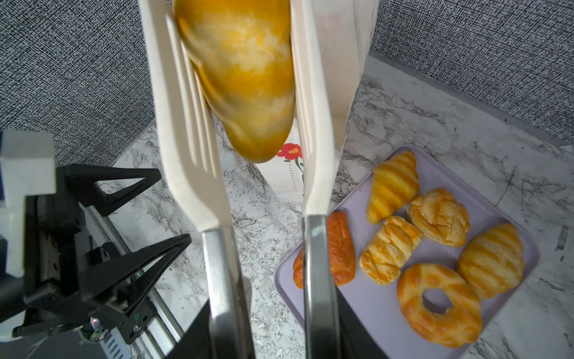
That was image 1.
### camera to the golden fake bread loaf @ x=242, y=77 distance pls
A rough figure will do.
86 millimeters

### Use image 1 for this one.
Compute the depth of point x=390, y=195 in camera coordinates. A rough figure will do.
354 millimeters

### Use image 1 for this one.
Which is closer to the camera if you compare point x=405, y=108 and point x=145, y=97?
Point x=405, y=108

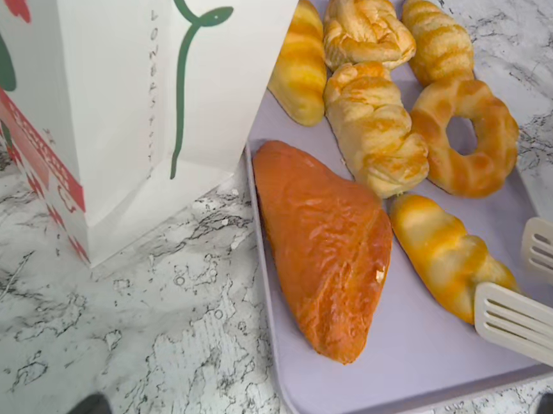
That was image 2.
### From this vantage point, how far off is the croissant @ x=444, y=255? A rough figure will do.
299 millimeters

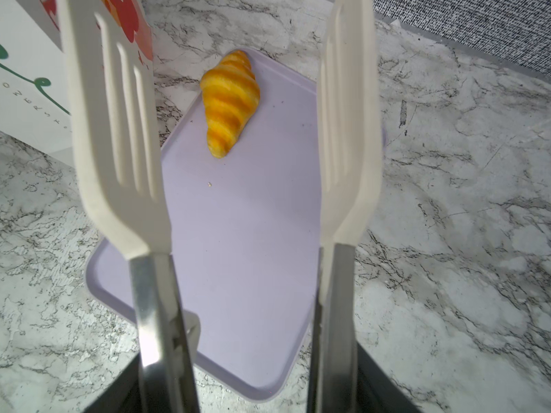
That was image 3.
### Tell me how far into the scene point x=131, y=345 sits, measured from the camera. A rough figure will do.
263 millimeters

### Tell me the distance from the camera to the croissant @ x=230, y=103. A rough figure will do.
288 millimeters

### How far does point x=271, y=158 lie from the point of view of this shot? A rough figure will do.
325 millimeters

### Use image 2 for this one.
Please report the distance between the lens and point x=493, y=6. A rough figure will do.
541 millimeters

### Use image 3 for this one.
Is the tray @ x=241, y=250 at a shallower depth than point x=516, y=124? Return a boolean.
True

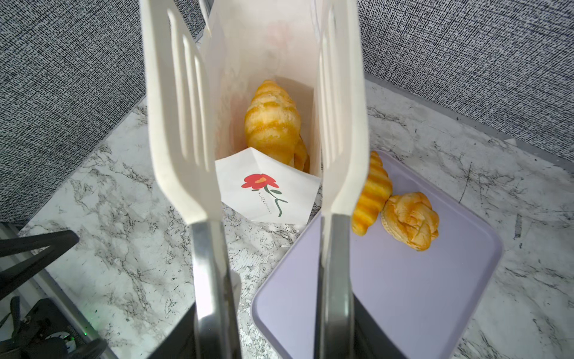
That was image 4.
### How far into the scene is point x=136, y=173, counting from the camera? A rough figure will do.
450 millimeters

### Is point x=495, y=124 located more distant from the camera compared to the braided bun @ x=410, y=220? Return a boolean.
True

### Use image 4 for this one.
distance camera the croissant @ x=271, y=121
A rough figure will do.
198 millimeters

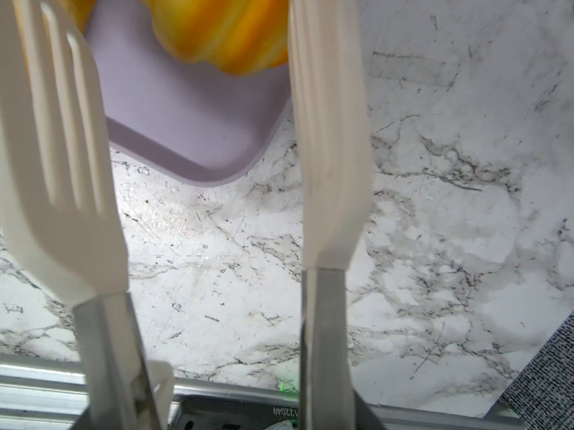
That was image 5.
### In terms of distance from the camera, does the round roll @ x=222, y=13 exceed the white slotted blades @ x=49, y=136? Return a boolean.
True

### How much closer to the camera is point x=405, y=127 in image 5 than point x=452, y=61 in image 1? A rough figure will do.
228 millimeters

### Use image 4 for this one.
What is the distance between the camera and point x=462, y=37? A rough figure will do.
359 millimeters

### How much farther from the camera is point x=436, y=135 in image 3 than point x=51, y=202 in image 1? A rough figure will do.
202 millimeters

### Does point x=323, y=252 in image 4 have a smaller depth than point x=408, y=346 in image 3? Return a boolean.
True

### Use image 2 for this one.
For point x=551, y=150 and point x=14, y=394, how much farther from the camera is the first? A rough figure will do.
211 millimeters

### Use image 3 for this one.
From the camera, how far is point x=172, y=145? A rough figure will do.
308 millimeters

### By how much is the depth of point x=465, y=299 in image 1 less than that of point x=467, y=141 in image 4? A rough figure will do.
122 millimeters

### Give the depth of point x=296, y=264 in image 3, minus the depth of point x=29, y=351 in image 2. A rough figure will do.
61 millimeters

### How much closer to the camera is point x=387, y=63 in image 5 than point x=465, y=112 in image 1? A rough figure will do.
241 millimeters

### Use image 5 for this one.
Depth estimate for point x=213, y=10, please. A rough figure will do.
99 millimeters

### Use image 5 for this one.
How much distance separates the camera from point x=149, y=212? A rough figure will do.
162 millimeters

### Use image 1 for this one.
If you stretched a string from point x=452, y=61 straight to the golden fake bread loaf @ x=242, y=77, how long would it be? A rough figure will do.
548 millimeters

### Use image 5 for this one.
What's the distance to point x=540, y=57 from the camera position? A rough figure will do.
213 millimeters

